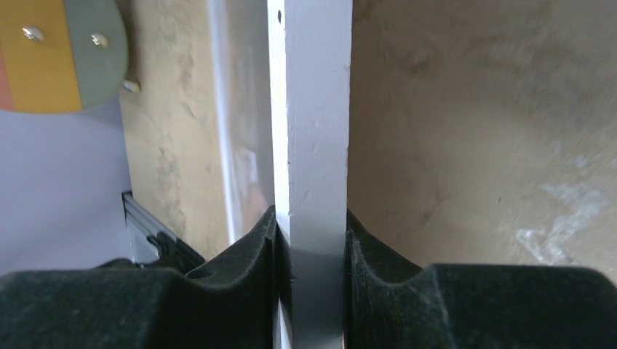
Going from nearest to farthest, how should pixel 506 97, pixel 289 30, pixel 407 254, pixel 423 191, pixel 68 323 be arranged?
pixel 68 323
pixel 289 30
pixel 506 97
pixel 423 191
pixel 407 254

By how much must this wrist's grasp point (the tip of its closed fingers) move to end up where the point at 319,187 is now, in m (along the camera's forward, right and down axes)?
(-0.050, 0.003, -0.013)

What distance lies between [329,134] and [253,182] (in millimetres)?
321

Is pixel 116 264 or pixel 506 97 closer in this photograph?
pixel 506 97

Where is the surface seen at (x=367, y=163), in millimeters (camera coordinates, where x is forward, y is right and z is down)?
(288, 48, -15)

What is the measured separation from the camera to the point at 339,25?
8.8 centimetres

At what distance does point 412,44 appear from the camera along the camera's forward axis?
0.237 metres

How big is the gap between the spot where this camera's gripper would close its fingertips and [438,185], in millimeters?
142

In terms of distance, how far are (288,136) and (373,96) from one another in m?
0.193

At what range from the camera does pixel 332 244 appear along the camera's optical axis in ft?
0.347

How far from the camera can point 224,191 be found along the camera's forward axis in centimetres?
46.3

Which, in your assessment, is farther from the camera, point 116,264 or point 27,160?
point 27,160

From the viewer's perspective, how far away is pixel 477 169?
8.97 inches

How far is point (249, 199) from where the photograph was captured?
422mm

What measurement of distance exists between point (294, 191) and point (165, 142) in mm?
524

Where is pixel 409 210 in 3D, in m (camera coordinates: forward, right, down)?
(0.271, 0.082, 0.026)

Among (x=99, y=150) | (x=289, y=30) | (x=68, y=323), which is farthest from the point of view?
(x=99, y=150)

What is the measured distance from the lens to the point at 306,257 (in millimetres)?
105

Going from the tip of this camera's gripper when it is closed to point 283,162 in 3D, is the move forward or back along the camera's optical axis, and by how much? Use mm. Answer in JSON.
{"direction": "back", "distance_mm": 48}

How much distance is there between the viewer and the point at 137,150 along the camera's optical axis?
0.649 m

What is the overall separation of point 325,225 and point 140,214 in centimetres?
73.6

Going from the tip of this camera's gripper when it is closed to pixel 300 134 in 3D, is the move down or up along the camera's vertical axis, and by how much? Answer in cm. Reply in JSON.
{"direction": "up", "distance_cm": 2.9}

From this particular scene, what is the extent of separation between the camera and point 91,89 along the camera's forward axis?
50.4cm

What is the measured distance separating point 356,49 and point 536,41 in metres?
0.129

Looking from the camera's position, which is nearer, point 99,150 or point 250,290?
point 250,290

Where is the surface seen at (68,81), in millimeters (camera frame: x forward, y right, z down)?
(481, -378, -151)

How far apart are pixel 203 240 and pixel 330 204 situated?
498 mm
